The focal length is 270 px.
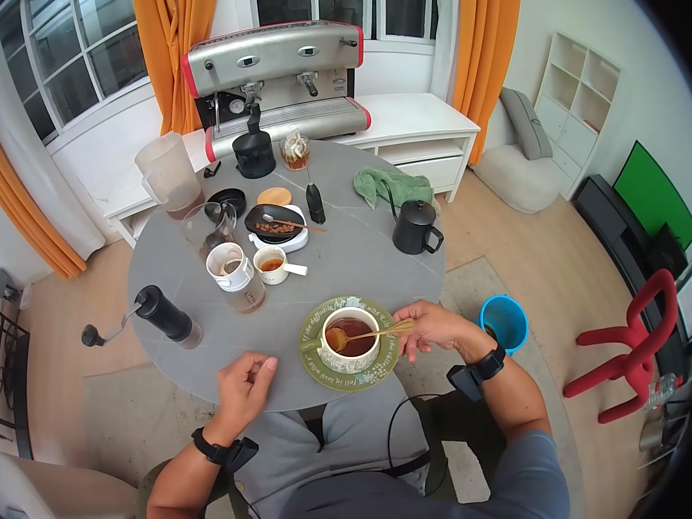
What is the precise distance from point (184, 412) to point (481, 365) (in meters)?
1.105

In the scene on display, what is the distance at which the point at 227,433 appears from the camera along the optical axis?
295 millimetres

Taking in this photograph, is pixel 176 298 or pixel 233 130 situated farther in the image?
pixel 233 130

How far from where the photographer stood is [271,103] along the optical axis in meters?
0.876

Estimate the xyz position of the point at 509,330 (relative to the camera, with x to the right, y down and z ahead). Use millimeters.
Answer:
(637, 266, 859)

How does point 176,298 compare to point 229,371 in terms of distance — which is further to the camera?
point 176,298

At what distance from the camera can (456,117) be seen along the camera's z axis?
117.1cm

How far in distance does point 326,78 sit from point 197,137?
0.594 m

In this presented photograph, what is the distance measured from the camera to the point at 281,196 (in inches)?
24.19

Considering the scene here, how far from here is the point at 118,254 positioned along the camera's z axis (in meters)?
1.247

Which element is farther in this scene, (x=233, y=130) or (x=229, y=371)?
(x=233, y=130)

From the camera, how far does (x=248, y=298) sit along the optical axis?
0.432 metres

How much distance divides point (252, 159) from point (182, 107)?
661 mm

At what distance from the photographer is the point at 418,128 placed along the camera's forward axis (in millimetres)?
1043

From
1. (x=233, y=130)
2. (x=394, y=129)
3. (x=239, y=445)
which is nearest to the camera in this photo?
(x=239, y=445)

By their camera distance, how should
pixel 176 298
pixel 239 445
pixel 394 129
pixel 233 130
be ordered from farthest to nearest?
pixel 394 129 → pixel 233 130 → pixel 176 298 → pixel 239 445

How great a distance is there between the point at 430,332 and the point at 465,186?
61.22 inches

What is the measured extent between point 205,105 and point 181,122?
36.4 cm

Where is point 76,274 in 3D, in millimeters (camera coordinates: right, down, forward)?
(-1709, 97, 1039)

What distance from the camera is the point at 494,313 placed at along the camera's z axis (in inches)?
35.95

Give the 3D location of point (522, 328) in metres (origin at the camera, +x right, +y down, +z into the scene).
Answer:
(0.698, 0.263, 0.853)

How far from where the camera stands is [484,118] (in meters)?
1.375

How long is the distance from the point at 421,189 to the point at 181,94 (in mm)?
1048
